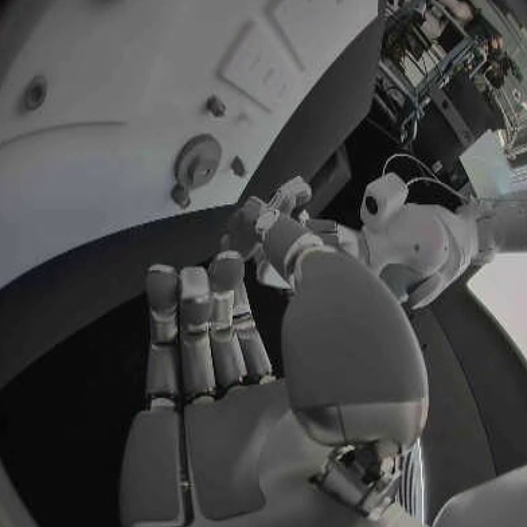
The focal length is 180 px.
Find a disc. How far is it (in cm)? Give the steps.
Pixel: (200, 159)
Opposite edges: (185, 187), (210, 136)
Size in pixels = sqrt((210 - 185)^2 + (187 - 136)^2) = 57 px
True size ≈ 5.5 cm
Depth = focal length * true size / size in pixels = 180 * 5.5 / 57 = 17.4 cm
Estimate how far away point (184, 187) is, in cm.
19.2
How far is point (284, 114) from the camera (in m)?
0.242
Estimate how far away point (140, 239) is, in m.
0.211
